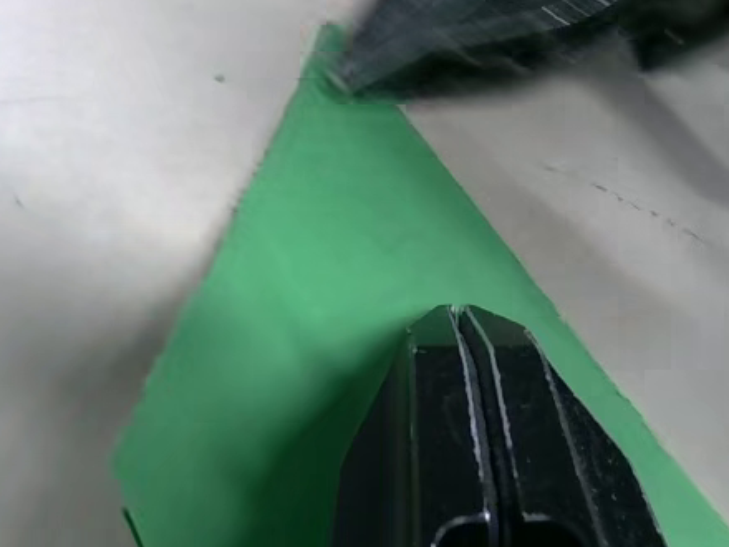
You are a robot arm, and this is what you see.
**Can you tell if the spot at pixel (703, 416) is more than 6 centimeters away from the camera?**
yes

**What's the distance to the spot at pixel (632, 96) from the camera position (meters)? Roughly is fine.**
0.15 meters

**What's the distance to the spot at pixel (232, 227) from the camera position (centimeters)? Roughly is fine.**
11 centimeters

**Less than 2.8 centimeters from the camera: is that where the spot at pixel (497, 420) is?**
no

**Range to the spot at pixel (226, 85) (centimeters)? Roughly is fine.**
13 centimeters

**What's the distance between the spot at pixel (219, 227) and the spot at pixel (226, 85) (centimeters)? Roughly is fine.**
3 centimeters

